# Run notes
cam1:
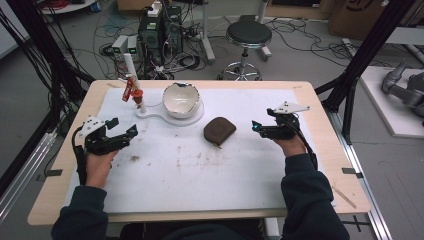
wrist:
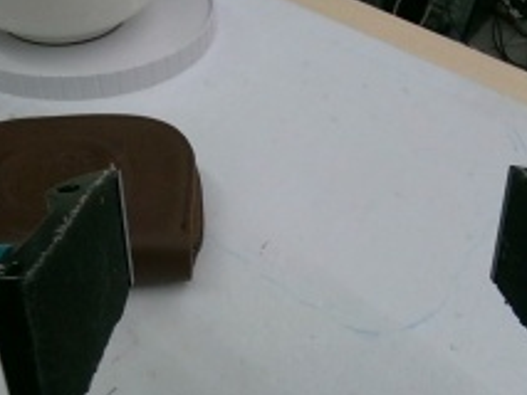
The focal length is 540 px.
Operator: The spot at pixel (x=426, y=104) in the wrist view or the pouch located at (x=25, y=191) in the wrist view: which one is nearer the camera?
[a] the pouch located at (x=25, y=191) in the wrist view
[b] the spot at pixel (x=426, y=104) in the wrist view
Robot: a
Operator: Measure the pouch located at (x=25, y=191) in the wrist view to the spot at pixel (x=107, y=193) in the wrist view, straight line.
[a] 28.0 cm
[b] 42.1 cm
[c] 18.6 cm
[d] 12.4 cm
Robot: d
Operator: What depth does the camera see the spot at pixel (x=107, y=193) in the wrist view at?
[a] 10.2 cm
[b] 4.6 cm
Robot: a
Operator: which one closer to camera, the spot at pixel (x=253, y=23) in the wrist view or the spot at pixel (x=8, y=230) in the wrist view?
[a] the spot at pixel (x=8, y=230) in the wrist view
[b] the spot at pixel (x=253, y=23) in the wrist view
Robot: a
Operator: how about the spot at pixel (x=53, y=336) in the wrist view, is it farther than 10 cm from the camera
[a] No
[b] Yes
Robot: a
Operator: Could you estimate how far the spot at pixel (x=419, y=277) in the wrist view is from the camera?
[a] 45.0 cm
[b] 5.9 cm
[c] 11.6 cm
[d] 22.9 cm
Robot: d
